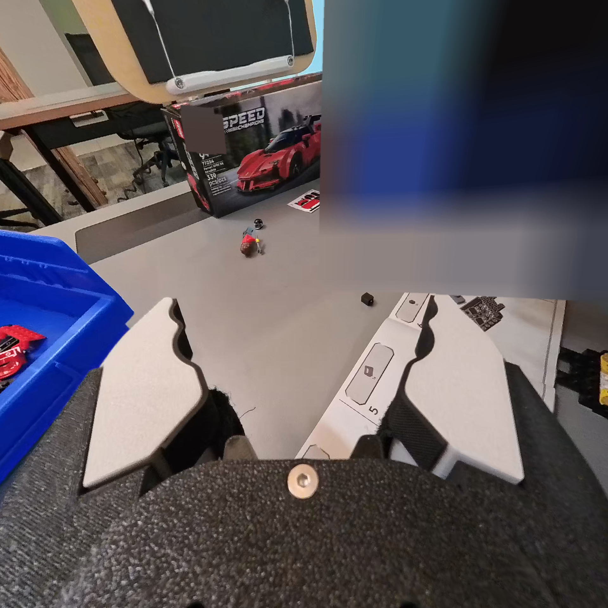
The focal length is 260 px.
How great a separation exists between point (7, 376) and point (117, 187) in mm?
2888

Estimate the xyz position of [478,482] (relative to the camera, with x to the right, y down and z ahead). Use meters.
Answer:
(0.036, 0.037, 0.052)

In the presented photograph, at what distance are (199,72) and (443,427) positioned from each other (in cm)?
51.3

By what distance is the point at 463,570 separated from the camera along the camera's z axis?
0.039 metres

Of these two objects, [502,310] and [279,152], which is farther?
[279,152]

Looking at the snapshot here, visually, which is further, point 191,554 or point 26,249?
point 26,249

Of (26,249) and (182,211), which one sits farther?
(182,211)

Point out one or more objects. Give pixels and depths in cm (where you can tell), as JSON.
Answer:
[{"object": "toy car box", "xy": [256, 154], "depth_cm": 38.9}, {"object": "grey table", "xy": [263, 329], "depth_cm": 25.5}, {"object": "minifigure", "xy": [250, 242], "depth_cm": 33.6}, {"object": "black cube", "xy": [366, 298]}, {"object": "white instruction sheet", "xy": [362, 362], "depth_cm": 21.7}, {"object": "small helmet", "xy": [259, 224], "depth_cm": 37.6}]

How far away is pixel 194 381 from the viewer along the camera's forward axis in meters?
0.075

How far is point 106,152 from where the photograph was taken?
10.793ft

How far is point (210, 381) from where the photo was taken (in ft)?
0.727

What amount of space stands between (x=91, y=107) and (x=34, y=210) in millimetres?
525

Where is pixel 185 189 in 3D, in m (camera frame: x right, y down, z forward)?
(-0.239, -0.231, 0.514)

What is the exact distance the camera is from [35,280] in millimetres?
242

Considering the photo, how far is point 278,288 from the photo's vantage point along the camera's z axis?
0.293m

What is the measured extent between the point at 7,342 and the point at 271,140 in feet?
1.309

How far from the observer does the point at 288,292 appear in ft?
0.940

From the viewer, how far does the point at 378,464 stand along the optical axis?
0.052 meters
